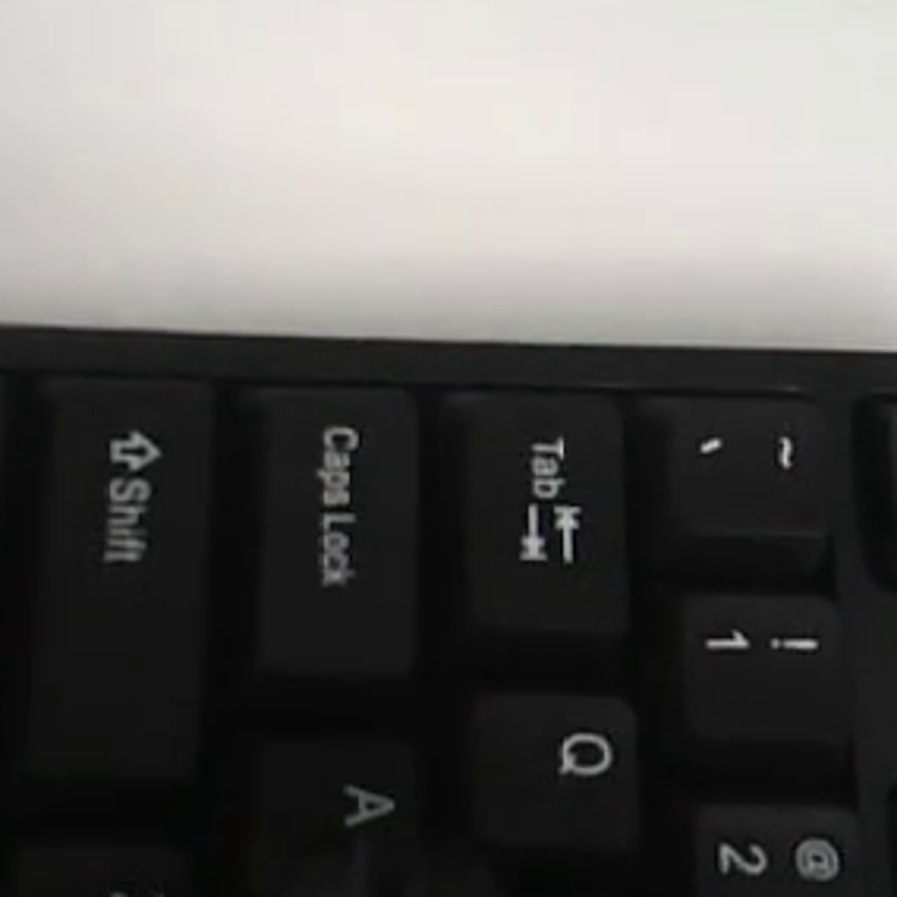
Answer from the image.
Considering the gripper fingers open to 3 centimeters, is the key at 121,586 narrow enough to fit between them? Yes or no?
Yes.
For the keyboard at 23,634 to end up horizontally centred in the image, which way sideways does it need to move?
Right.
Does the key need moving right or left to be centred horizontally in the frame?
Right.
